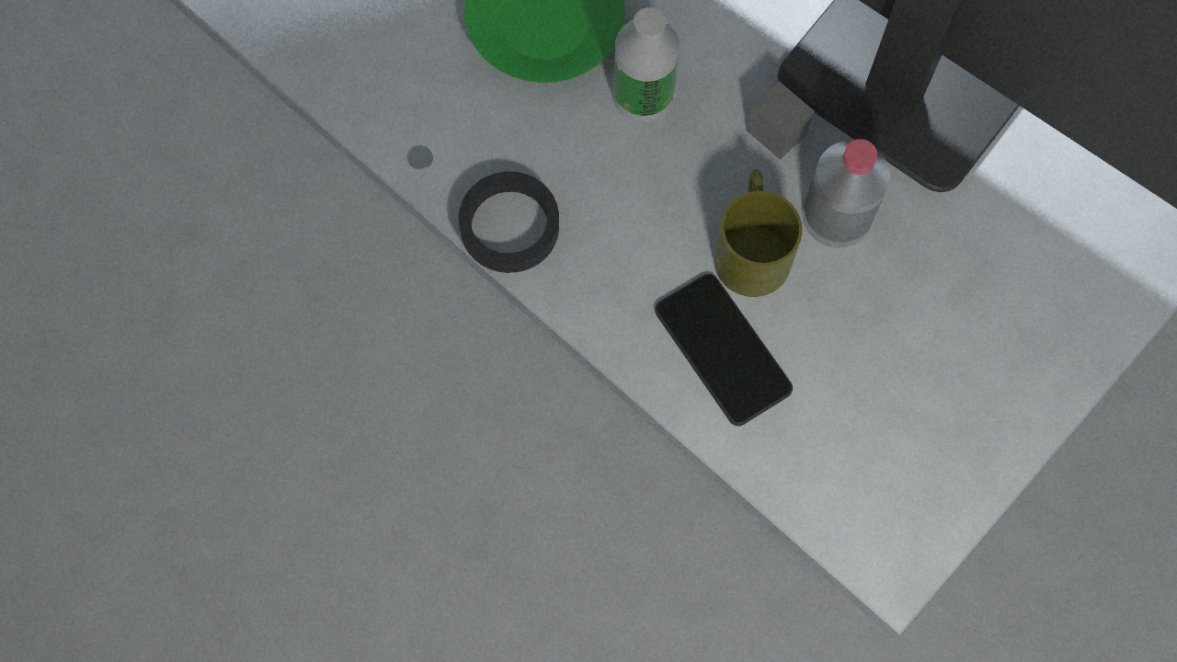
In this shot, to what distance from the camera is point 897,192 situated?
1.613 m

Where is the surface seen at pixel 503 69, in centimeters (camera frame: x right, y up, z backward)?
(-8.6, 26.6, -163.2)

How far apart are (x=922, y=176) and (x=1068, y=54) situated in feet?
0.727

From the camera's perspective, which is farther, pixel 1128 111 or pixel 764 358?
pixel 764 358

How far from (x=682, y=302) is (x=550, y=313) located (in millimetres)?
129

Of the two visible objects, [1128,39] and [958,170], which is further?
[958,170]

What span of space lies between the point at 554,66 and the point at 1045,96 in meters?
0.487

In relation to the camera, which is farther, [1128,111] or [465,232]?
[465,232]

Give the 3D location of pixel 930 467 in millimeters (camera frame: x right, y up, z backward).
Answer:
(323, -129, -1519)

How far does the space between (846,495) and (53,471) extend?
118.8 cm

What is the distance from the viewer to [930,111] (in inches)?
64.27

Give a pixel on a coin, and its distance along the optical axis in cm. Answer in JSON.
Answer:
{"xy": [420, 157], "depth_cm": 161.9}

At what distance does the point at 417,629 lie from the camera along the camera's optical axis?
212.4cm

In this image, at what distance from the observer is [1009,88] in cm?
153.1

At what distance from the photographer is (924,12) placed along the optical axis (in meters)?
1.473

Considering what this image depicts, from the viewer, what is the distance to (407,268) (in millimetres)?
2294

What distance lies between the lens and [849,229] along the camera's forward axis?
1.548 meters

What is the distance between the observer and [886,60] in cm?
157.9

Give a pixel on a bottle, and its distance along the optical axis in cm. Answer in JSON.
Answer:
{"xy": [845, 193], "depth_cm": 149.3}
